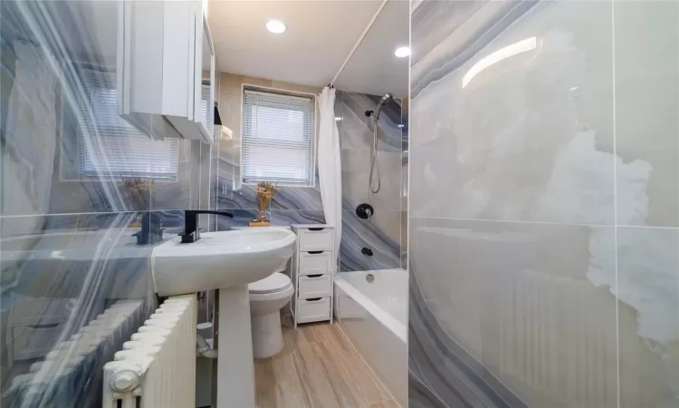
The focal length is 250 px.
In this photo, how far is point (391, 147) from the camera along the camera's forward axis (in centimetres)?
266

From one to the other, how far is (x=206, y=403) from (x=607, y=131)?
1.72m

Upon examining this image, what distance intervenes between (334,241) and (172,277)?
158 centimetres

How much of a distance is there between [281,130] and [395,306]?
2000mm

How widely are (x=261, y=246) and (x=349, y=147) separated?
74.5 inches

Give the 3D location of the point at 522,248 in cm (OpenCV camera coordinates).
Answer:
(48, 12, 65)

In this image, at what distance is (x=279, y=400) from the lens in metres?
1.30

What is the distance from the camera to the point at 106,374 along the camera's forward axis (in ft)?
1.38

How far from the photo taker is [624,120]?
474mm

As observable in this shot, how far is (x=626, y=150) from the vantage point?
47 cm

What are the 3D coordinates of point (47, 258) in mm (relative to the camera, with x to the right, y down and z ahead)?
(-430, 81, 370)

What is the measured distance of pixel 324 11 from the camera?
1.51 m

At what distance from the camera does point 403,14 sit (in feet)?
5.09

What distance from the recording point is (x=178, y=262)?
2.40 feet

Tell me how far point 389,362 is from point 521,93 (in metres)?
1.35

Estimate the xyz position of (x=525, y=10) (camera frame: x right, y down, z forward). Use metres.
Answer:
(0.48, -0.50, 0.65)

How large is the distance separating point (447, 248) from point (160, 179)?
108cm

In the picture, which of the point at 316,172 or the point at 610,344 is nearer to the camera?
the point at 610,344

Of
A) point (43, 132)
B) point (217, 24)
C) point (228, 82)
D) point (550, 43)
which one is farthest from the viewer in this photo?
point (228, 82)

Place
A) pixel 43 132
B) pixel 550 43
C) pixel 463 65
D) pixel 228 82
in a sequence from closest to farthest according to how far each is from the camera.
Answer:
pixel 43 132, pixel 550 43, pixel 463 65, pixel 228 82

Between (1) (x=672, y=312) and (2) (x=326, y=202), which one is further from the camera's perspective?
(2) (x=326, y=202)

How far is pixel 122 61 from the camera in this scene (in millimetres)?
691

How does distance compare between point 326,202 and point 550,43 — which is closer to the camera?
point 550,43
